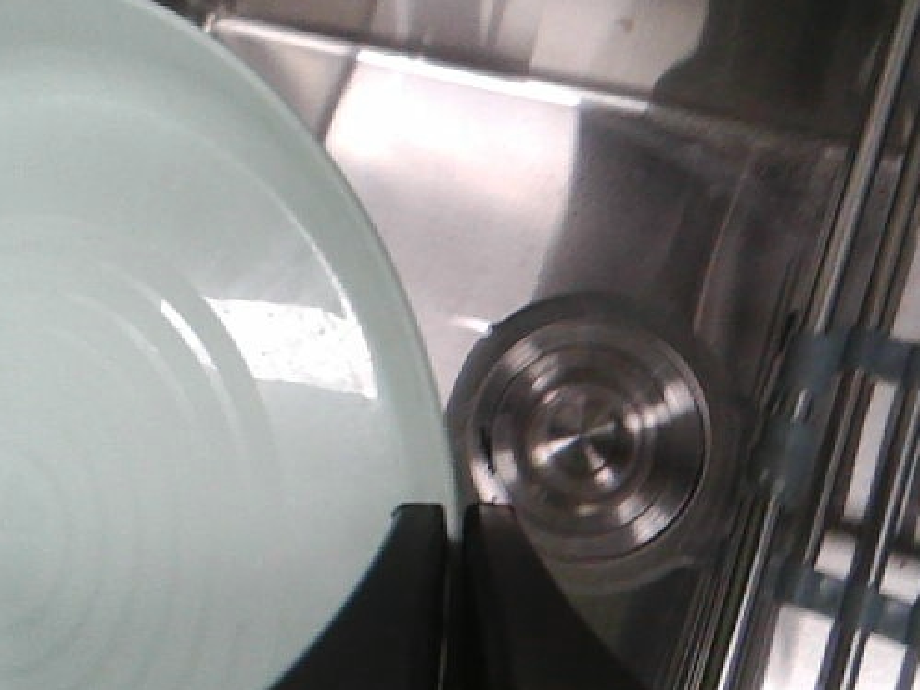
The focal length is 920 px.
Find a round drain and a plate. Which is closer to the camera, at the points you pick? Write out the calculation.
Round drain: pixel (588, 418), depth ≈ 44.0 cm
Plate: pixel (154, 416), depth ≈ 16.4 cm
Depths: 16.4 < 44.0
Answer: plate
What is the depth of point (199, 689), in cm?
15.6
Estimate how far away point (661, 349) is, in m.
0.438
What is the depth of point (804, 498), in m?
0.223
